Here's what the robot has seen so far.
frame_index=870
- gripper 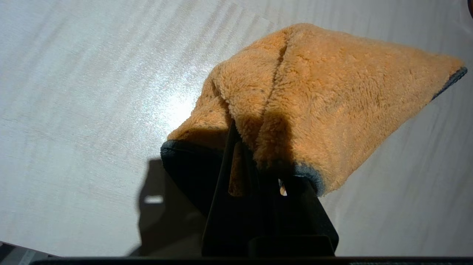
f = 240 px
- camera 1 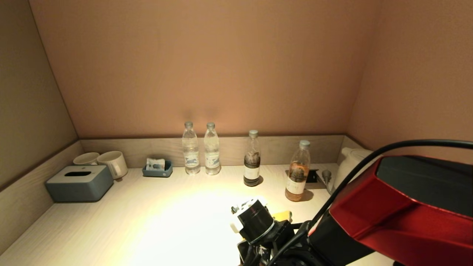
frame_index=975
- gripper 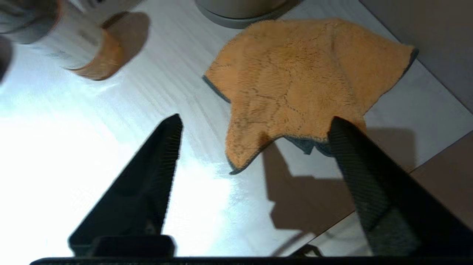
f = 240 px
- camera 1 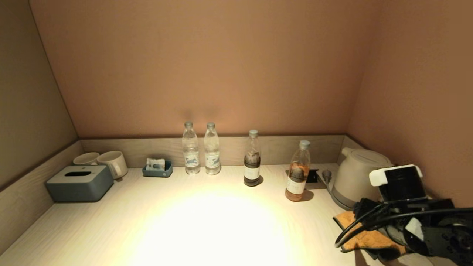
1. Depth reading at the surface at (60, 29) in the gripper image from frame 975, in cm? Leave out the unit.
21.8
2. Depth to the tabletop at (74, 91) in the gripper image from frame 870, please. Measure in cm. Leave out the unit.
15.6
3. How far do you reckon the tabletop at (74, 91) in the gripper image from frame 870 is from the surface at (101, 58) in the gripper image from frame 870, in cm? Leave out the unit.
2.8
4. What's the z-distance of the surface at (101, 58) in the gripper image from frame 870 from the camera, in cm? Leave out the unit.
16.0
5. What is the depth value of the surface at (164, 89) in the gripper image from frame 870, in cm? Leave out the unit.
16.7
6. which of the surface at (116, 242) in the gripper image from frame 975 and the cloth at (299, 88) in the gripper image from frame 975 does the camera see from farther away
cloth at (299, 88) in the gripper image from frame 975
